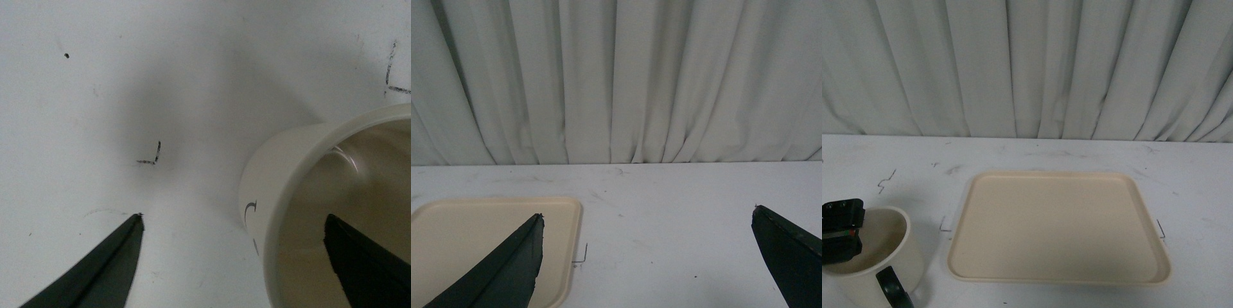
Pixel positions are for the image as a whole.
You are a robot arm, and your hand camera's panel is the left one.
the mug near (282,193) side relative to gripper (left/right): Right
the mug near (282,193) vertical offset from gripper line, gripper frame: Up by 0.017 m
